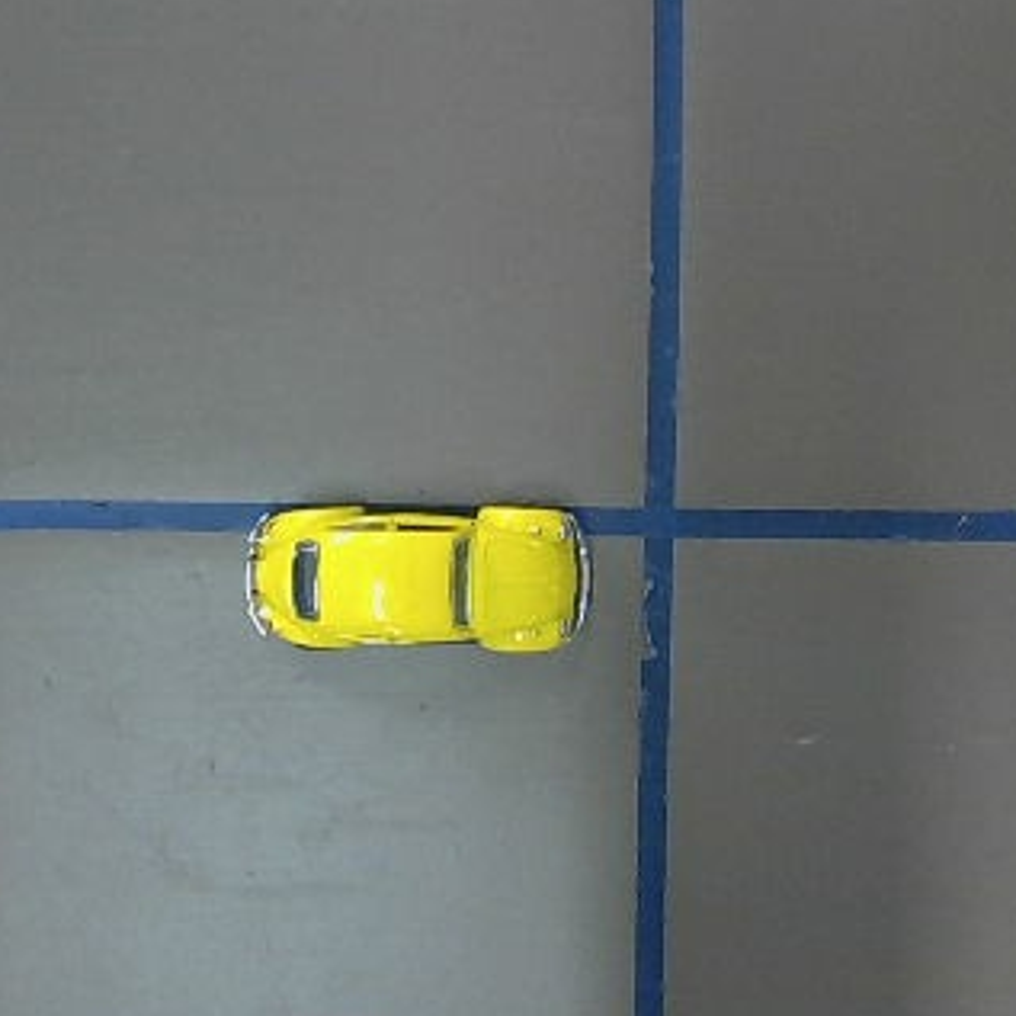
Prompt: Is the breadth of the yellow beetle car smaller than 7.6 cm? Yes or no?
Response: yes

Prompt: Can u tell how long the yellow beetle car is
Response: 11.2 cm

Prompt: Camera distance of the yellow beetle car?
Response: 47.0 cm

